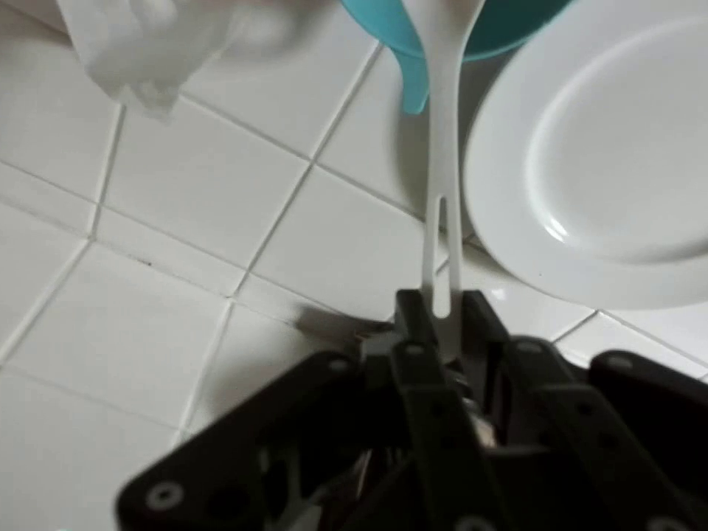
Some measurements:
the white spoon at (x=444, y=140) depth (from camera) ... 0.16 m
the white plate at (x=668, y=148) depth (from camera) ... 0.28 m
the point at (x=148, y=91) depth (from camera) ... 0.23 m
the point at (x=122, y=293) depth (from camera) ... 0.37 m
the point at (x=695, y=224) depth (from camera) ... 0.31 m
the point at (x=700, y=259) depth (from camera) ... 0.31 m
